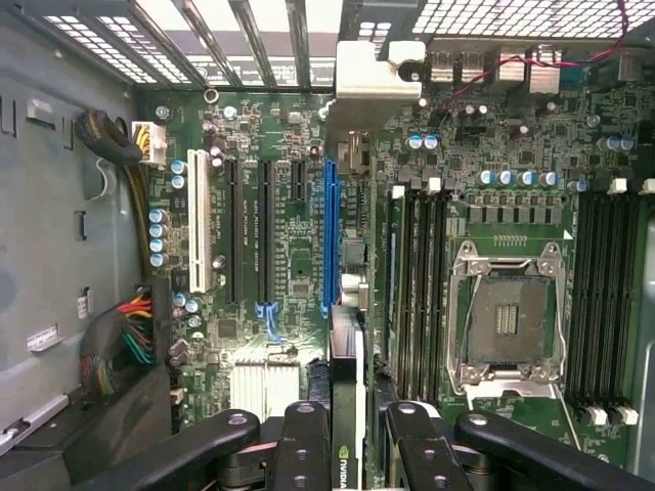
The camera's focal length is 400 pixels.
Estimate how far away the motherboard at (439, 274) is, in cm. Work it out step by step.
Real size ≈ 31.4 cm
Opposite edges: (157, 274), (640, 274)
Apparent size = 640 - 157 = 483 px
Distance = focal length × real size / apparent size = 400 × 31.4 / 483 = 26.0 cm
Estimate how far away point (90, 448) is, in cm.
16.0
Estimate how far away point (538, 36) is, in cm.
21.3
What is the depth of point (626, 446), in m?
0.275
